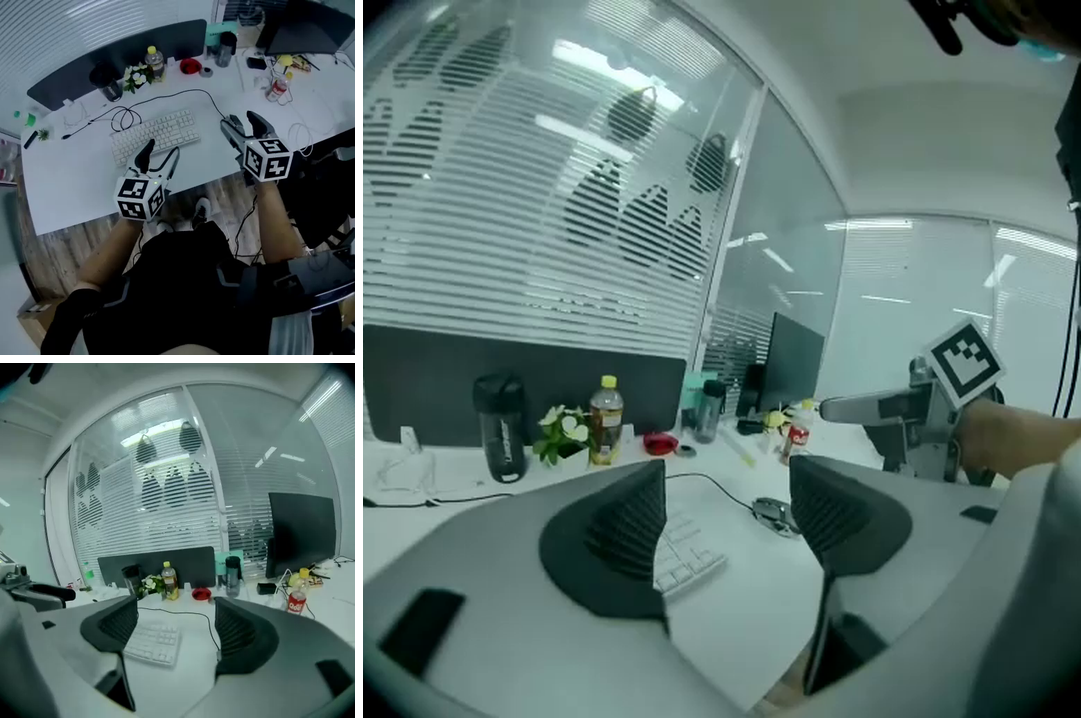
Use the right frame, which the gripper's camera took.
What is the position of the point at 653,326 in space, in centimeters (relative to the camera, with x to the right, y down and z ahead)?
(-19.6, -9.5, 59.0)

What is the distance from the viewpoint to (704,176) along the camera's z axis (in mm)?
586

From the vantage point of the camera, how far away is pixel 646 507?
72 mm

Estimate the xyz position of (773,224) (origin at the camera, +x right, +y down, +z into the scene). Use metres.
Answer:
(0.226, -0.594, 0.831)

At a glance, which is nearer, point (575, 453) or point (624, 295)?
point (575, 453)

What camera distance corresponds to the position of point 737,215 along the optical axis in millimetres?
689

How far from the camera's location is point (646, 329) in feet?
1.894

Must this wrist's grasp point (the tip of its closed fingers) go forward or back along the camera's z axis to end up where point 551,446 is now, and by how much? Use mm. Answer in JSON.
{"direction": "forward", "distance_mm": 188}

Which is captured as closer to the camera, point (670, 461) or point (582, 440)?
point (582, 440)

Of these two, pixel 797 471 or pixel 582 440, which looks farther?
pixel 582 440

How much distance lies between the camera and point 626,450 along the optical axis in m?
0.494

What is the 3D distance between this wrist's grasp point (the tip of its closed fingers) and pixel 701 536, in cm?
29.5

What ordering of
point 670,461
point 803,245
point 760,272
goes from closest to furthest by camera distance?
point 670,461, point 760,272, point 803,245

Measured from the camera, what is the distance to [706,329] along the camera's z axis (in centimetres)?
67.6

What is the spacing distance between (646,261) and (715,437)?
0.587 meters

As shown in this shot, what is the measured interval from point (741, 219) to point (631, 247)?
0.435m

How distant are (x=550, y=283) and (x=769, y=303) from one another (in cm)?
82.7

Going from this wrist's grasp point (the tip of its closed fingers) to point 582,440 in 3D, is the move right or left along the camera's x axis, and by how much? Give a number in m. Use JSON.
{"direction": "left", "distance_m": 0.263}

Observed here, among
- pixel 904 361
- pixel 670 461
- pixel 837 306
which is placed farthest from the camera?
pixel 837 306

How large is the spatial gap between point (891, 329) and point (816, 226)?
868mm

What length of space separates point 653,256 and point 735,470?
2.075 ft

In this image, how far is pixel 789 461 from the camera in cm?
58.8

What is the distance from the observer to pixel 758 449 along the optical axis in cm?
61.5

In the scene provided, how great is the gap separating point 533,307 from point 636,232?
0.323m

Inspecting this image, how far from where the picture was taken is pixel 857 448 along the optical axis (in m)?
0.794

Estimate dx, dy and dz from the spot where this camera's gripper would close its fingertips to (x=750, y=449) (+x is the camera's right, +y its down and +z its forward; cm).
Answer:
(7.7, 22.0, 49.6)

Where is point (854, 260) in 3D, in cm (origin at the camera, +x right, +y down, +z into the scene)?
(104.4, -78.3, 141.9)
